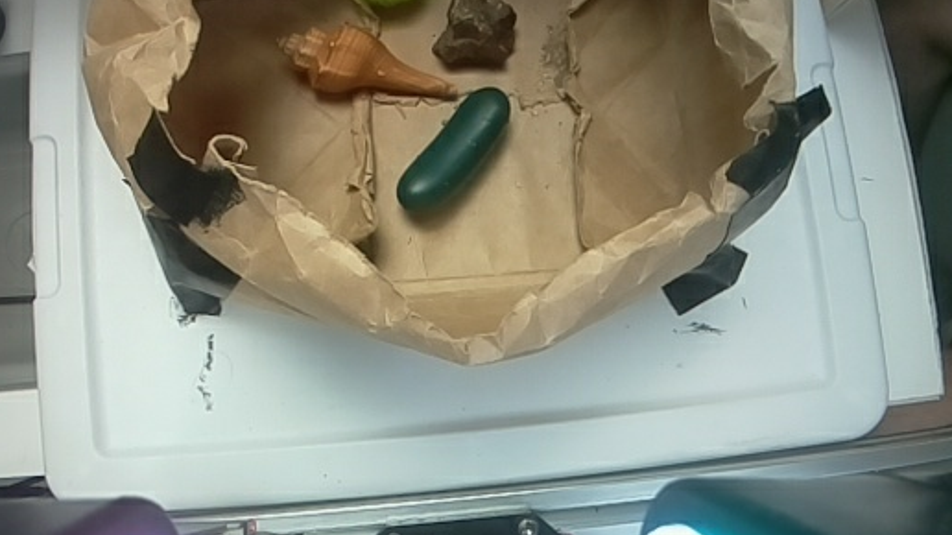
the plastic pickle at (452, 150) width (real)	3 centimetres
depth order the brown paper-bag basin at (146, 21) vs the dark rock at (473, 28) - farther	the dark rock
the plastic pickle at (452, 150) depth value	28 centimetres
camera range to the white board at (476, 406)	29 centimetres
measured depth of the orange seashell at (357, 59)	28 centimetres
